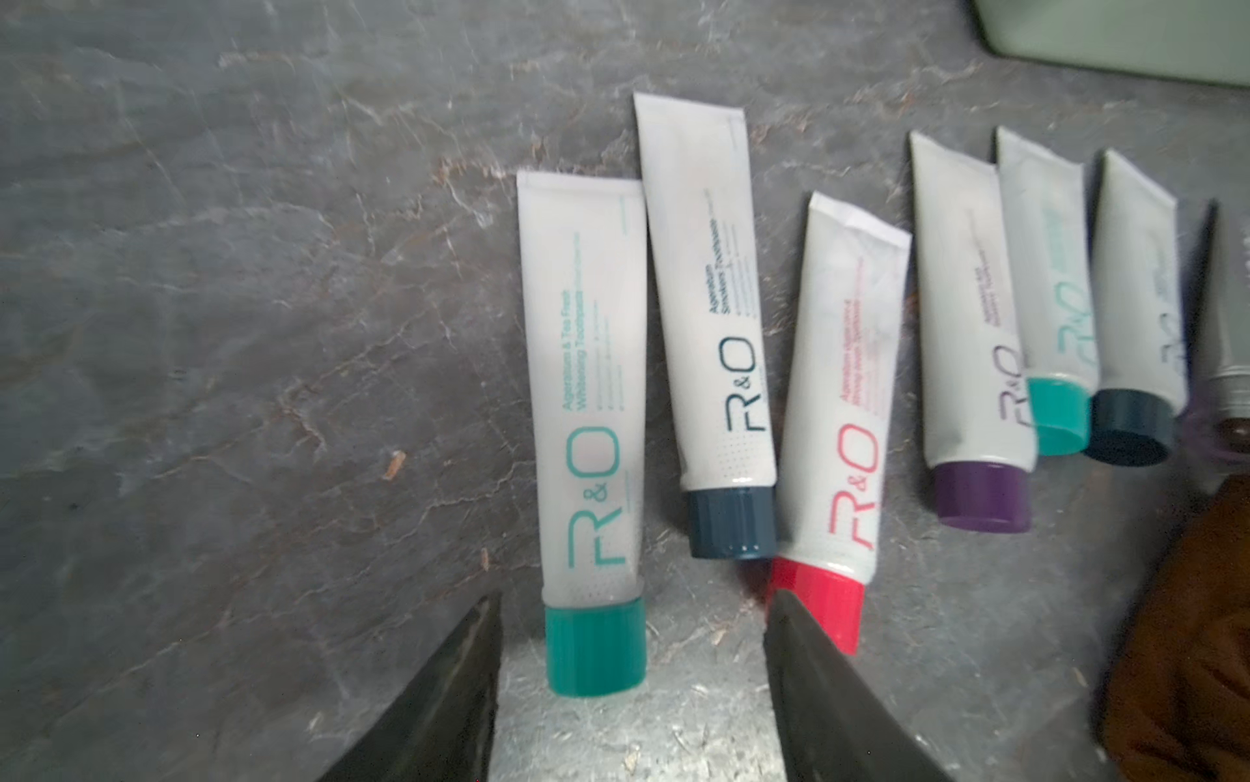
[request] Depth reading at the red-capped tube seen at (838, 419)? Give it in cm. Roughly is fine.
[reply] 15 cm
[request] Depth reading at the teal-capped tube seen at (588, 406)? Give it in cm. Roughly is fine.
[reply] 13 cm
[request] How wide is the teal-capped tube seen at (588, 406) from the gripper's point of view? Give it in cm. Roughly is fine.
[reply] 3 cm
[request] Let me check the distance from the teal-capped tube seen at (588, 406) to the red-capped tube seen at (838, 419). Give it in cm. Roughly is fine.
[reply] 8 cm
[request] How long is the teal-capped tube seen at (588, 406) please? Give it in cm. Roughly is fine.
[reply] 16 cm
